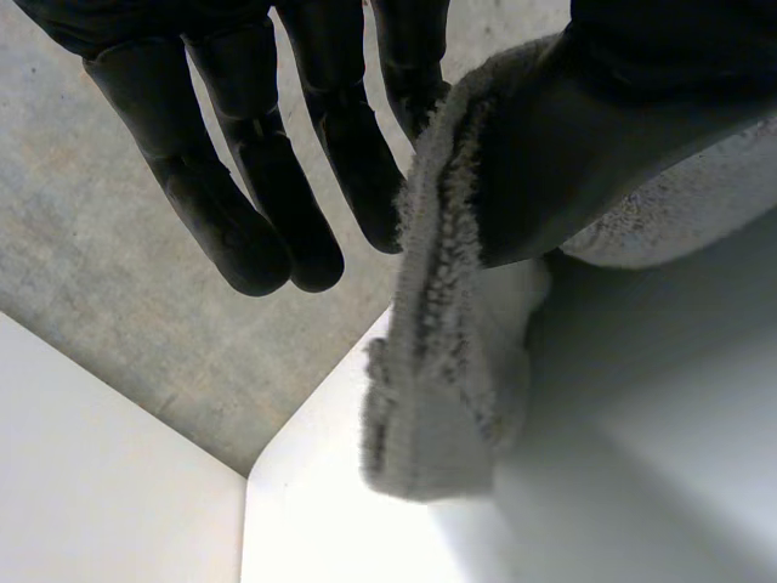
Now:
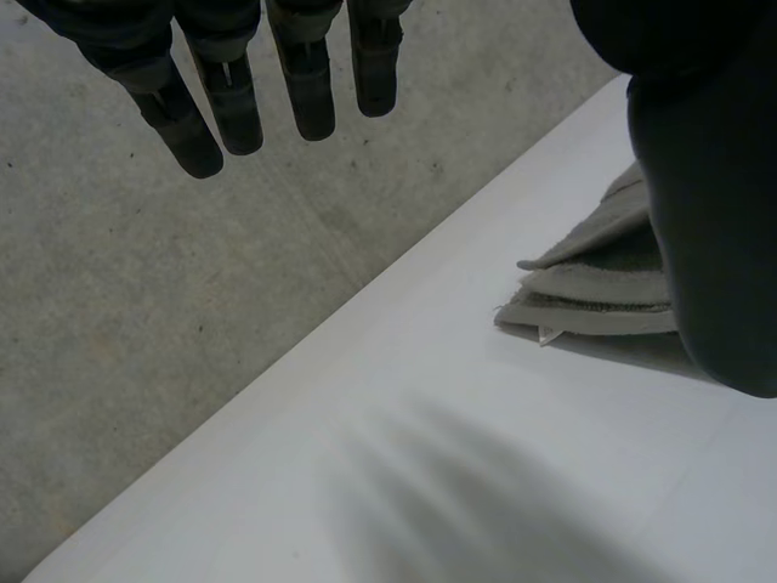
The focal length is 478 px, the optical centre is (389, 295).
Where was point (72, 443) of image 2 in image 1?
[270, 345]
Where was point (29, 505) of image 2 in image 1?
[247, 401]
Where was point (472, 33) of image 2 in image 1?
out of view
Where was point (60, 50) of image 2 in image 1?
out of view
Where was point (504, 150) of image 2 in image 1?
out of view
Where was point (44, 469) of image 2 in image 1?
[252, 369]
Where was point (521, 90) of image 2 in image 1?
out of view
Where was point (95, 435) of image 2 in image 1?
[287, 336]
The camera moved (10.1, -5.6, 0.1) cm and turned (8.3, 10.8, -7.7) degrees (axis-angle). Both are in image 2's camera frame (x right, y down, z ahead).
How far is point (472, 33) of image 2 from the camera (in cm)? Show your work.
Match in image 1: out of view, so can't triangulate
Depth by eye ≈ 76.2 cm
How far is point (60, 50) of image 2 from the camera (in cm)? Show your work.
Match in image 1: out of view, so can't triangulate
Depth by eye ≈ 53.8 cm
